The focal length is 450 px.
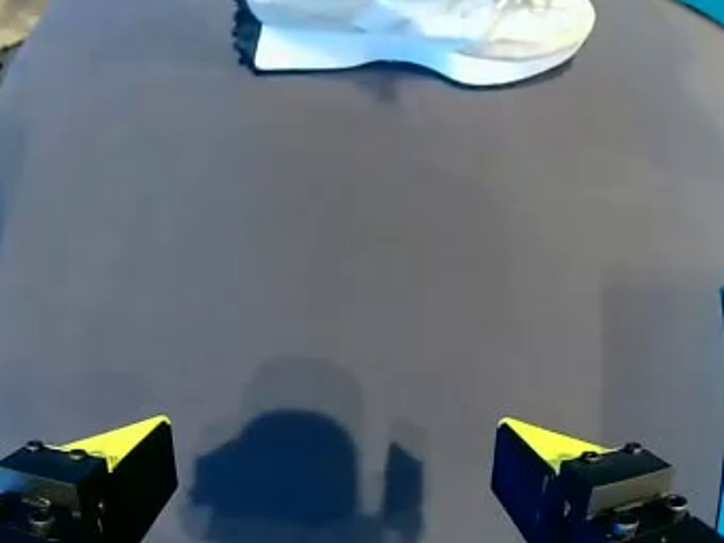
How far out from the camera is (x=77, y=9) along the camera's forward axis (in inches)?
12.11

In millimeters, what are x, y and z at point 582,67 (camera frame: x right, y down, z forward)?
(202, -183, 340)

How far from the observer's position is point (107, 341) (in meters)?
0.237

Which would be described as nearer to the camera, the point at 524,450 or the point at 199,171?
the point at 524,450

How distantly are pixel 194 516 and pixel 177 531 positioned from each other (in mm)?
15

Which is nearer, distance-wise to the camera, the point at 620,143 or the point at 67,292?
the point at 67,292

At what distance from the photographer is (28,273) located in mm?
241

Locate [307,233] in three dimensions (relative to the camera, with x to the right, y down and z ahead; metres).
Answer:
(-0.033, -0.023, 0.270)

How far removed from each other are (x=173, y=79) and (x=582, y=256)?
0.323 meters

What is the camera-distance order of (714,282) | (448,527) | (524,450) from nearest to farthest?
(524,450), (448,527), (714,282)

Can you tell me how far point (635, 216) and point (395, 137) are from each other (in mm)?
198

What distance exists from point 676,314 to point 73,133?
0.477 m

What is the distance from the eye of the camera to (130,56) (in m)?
0.296

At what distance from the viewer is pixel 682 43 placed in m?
0.385

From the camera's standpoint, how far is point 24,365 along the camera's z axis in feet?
0.737

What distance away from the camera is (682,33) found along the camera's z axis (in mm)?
393

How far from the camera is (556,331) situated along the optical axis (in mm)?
270

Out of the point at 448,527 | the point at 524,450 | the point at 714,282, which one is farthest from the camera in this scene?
the point at 714,282

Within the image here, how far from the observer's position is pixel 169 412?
231mm

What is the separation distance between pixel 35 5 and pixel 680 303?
2.163m

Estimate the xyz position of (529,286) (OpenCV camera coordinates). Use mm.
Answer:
(108, 10, 276)

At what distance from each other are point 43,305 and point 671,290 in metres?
0.451
